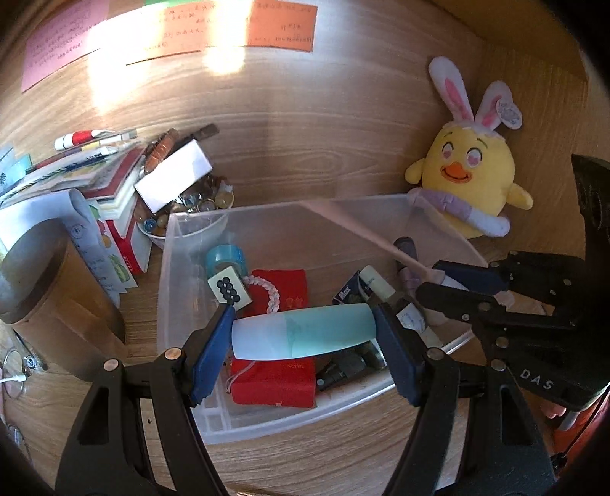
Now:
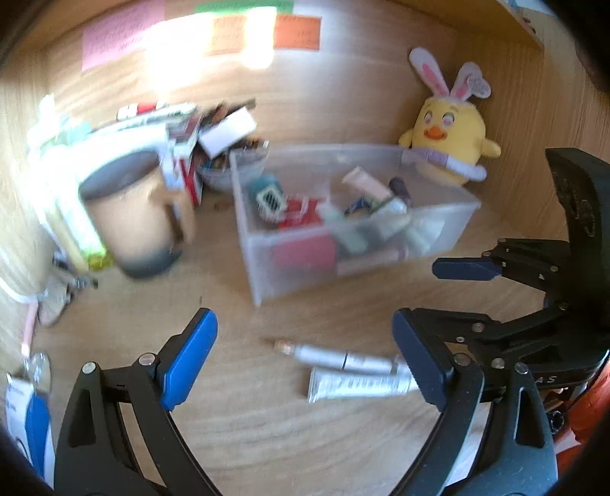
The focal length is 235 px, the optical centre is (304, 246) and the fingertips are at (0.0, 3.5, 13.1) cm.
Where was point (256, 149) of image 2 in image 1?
[217, 193]
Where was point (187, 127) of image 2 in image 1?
[114, 177]
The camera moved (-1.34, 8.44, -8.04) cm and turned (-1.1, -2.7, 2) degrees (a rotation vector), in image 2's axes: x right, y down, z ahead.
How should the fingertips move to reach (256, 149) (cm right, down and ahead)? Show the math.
Match in image 1: (217, 193)
Lens distortion: too large to triangulate
Depth by eye ≈ 30.6 cm
Right of the camera ≈ -6.8 cm
Down from the camera ≈ -13.7 cm
Offset = (right, down, depth) - fingertips = (-6.8, -13.7, 30.6) - (0.0, 3.5, 13.1) = (-6.8, -17.2, 17.5) cm
Would closing now pinch that exact spot? no
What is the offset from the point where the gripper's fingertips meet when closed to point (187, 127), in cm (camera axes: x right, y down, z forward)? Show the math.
Match in image 1: (114, 177)
Lens distortion: too large to triangulate
Depth by eye ≈ 22.8 cm
Right of the camera ≈ -14.0 cm
Down from the camera ≈ -14.2 cm
Offset = (right, down, depth) - fingertips = (-14.0, -14.2, 22.8) - (0.0, 3.5, 13.1) = (-14.0, -17.7, 9.7) cm
Would closing now pinch that exact spot? no
